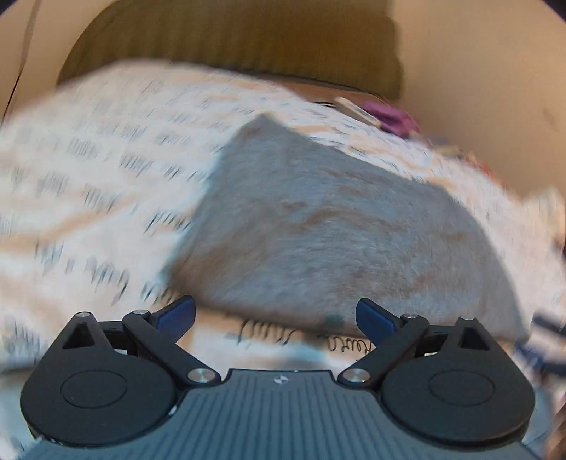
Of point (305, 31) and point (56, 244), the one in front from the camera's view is point (56, 244).
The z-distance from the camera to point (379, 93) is 154.1 cm.
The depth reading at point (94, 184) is 19.3 cm.
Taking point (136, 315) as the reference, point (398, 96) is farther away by 165.3 cm.
